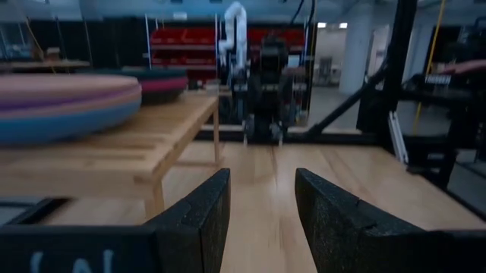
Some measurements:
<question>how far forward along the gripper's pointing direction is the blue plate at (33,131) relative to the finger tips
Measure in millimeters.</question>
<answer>104 mm.</answer>
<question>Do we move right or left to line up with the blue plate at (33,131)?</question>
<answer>left</answer>
